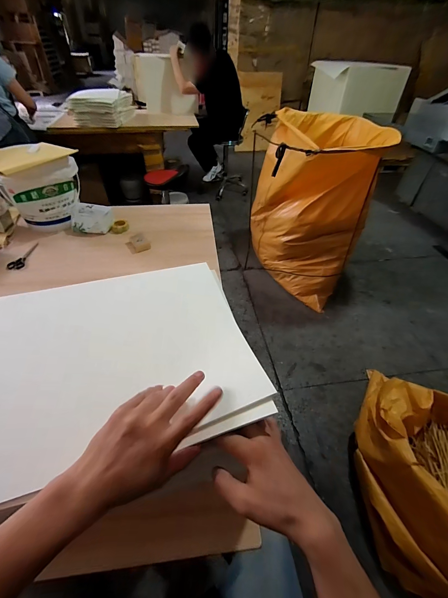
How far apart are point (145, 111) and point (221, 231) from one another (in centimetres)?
112.5

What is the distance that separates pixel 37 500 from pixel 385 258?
264.7 cm

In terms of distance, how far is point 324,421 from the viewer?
1.336 m

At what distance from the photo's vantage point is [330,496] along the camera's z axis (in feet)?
3.609

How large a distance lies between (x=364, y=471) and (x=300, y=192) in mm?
1362

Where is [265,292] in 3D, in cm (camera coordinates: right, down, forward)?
(29.2, -4.6, 189.9)

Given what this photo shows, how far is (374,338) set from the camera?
5.344 feet

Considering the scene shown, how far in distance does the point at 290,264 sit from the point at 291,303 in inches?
10.38

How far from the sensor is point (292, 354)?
1570mm

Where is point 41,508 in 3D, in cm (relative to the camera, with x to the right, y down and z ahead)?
(-16.9, 19.5, 25.0)

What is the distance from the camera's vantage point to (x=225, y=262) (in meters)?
2.188

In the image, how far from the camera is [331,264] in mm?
1718

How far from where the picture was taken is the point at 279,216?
1686 millimetres

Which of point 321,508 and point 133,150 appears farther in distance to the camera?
point 133,150

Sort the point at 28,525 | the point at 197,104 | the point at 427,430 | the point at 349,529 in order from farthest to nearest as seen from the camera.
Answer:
the point at 197,104 → the point at 427,430 → the point at 349,529 → the point at 28,525

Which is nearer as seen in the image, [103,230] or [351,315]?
[103,230]

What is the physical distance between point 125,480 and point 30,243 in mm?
963

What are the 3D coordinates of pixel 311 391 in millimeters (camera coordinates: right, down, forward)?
(468, 497, 1438)

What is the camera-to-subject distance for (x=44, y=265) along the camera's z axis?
34.56 inches

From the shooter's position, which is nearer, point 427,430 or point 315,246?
point 427,430

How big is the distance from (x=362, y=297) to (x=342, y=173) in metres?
0.881

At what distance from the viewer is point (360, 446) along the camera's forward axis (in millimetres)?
1129

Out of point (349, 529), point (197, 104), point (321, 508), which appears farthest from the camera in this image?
point (197, 104)
